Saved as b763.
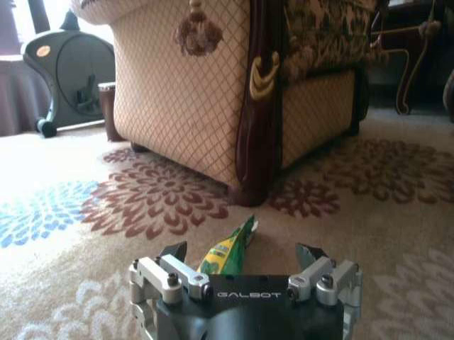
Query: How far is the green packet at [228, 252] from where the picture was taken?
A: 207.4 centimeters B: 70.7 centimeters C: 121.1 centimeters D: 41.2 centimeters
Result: D
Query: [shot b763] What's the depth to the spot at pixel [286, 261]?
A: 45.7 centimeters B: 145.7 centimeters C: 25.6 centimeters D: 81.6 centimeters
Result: A
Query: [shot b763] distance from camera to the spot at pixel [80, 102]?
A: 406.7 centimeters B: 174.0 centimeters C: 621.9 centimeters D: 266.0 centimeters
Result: B
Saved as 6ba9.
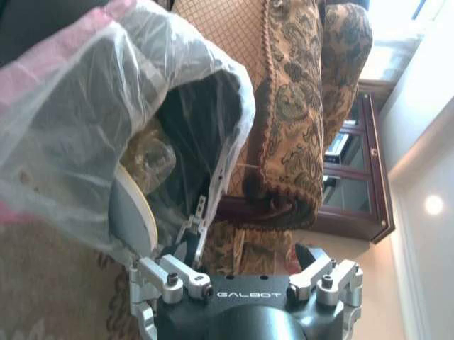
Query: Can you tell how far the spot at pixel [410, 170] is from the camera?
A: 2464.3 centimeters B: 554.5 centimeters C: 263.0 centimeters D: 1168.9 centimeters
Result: C
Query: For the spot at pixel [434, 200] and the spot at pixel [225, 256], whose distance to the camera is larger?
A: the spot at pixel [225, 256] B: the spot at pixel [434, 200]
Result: B
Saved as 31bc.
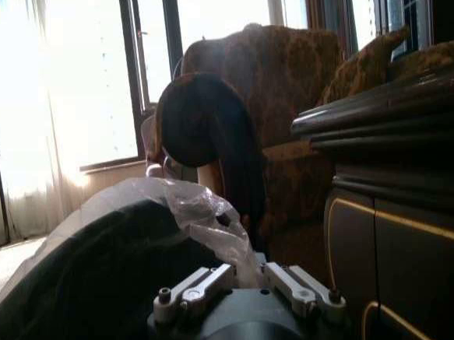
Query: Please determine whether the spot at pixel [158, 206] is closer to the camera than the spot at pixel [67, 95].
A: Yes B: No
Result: A
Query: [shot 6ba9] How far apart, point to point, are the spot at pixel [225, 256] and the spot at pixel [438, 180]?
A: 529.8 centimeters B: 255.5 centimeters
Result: B
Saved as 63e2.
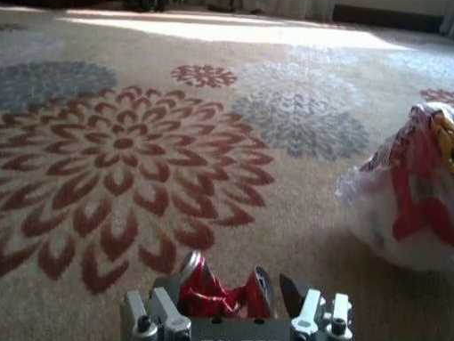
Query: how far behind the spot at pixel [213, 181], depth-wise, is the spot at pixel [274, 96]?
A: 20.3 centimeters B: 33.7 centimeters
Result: B
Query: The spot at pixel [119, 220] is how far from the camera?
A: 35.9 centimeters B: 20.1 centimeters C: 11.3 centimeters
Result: A
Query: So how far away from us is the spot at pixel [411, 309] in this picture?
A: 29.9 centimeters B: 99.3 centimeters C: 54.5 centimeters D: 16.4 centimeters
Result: A
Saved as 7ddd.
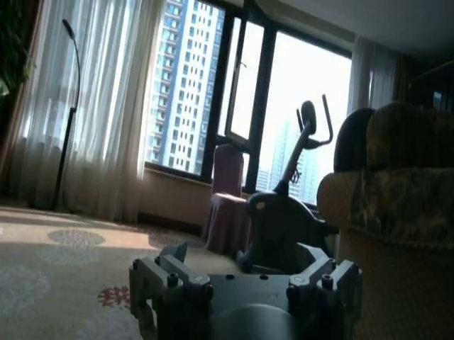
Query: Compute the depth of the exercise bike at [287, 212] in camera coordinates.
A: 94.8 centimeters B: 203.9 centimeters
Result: B
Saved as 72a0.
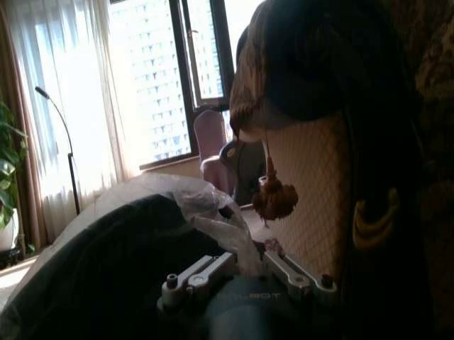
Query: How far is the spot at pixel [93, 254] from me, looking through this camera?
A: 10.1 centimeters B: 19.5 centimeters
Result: B
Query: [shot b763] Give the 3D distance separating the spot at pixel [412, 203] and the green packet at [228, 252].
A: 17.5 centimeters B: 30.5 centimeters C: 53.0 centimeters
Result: C
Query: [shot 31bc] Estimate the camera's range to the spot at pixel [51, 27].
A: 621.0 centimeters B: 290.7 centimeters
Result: B
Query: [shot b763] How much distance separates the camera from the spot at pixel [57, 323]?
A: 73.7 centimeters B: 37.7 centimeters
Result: B
